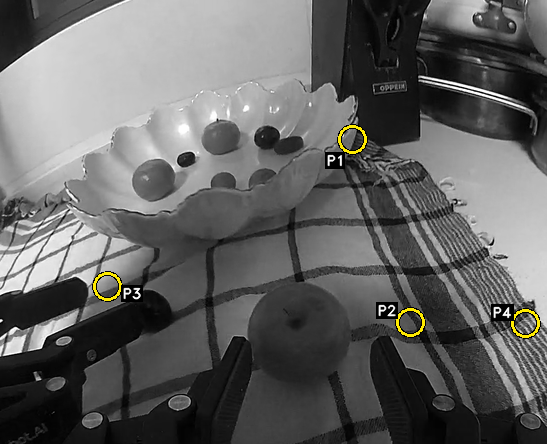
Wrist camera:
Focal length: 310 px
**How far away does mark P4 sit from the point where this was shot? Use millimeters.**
126 millimeters.

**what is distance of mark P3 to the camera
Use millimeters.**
226 millimeters.

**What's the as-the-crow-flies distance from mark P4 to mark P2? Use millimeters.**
73 millimeters.

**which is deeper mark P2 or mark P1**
Mark P1.

